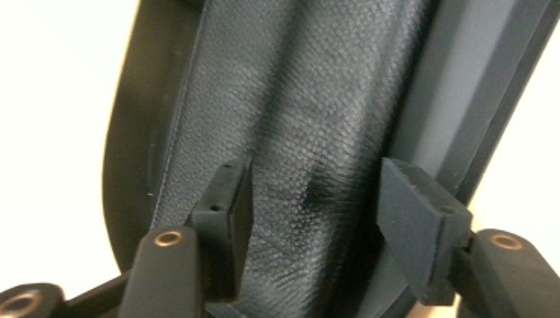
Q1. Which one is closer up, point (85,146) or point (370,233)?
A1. point (370,233)

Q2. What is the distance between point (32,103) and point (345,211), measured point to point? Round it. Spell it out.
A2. twenty-six centimetres

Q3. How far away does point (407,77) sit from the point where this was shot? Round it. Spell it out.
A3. twelve centimetres

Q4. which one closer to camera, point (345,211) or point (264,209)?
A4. point (345,211)

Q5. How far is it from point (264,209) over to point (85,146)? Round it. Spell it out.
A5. fifteen centimetres

